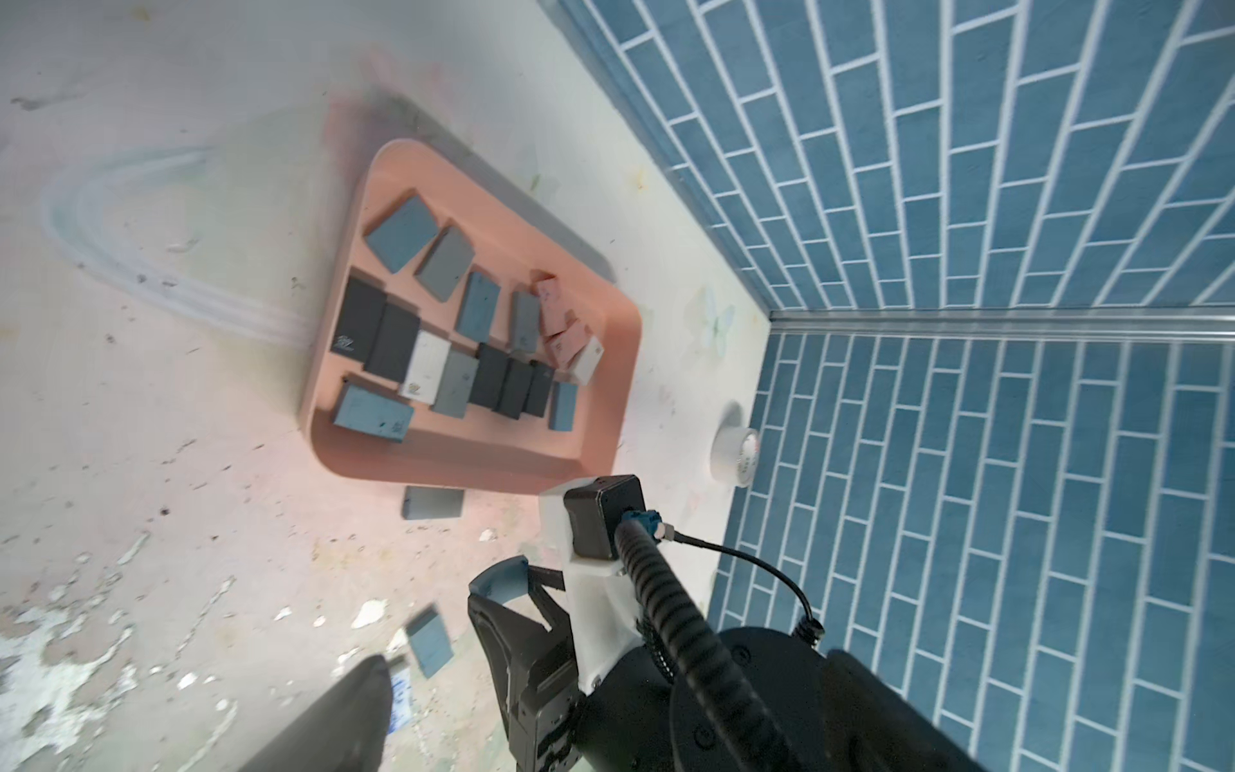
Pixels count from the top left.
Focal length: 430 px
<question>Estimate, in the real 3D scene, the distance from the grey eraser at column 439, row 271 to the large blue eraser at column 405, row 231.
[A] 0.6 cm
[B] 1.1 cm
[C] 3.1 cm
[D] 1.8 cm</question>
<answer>C</answer>
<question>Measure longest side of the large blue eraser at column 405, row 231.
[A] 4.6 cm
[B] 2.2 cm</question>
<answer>A</answer>
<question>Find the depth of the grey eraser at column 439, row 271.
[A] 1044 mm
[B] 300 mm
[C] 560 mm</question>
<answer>B</answer>
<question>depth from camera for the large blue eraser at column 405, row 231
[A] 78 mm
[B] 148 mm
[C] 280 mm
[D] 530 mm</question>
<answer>C</answer>
